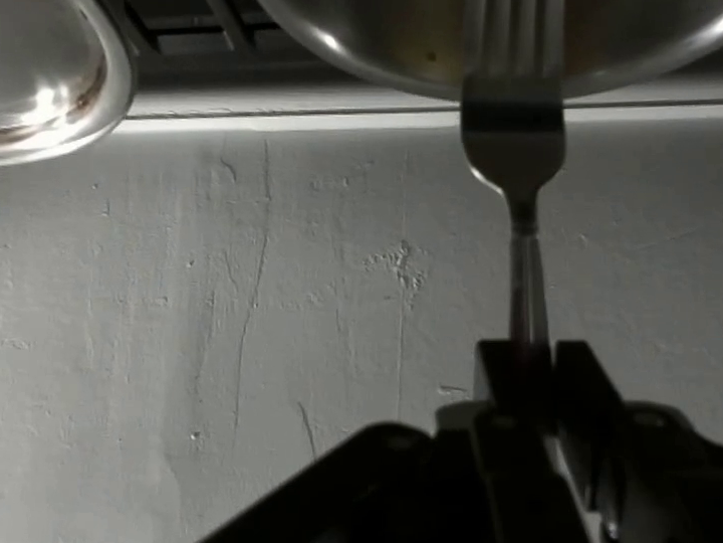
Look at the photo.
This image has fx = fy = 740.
**please estimate depth for the spot at pixel x=402, y=176**
0.472m

**how far away is the spot at pixel x=181, y=335 from the camera in this shot**
0.465m

**What's the z-distance of the spot at pixel x=229, y=0 from the camera?**
0.360m

